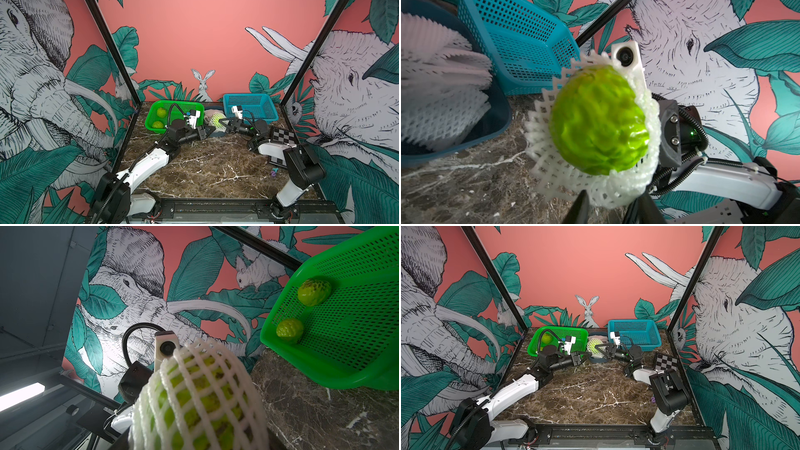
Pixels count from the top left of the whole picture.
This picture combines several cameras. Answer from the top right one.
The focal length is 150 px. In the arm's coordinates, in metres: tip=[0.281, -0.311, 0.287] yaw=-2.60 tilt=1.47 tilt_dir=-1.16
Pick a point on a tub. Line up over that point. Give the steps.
Tub: pixel (504, 116)
Going straight down, the gripper lands at: (612, 196)
Gap right in the picture ≈ -0.062 m
Gap up in the picture ≈ 0.178 m
Picture right, in the arm's axes = (cos(yaw), sin(yaw)) = (cos(-2.60), sin(-2.60)) = (-0.857, -0.516)
Picture up, in the arm's axes = (-sin(yaw), cos(yaw)) = (0.516, -0.857)
Move = gap right × picture right + gap up × picture up = -0.062 × (-0.857, -0.516) + 0.178 × (0.516, -0.857) = (0.145, -0.121) m
Target = tip + move = (0.281, -0.311) + (0.145, -0.121) = (0.426, -0.432) m
Distance to move = √(0.145² + (-0.121)²) = 0.189 m
Lined up before moving (within 0.02 m)? 0.189 ≥ 0.02, so no
